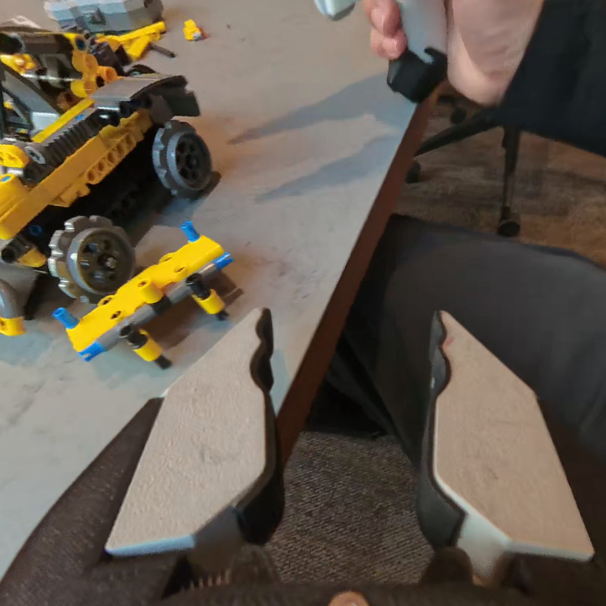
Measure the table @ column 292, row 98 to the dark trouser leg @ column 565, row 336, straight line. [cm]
The real-world distance between the table @ column 292, row 98 and the dark trouser leg @ column 565, row 336 is approximately 26.3 cm.
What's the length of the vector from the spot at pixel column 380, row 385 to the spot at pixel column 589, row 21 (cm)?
Measured point to point, the spot at pixel column 380, row 385 and the spot at pixel column 589, row 21 are 24.2 cm apart.
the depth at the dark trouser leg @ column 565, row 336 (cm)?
From the viewpoint of this photo, the dark trouser leg @ column 565, row 336 is 23.6 cm away.
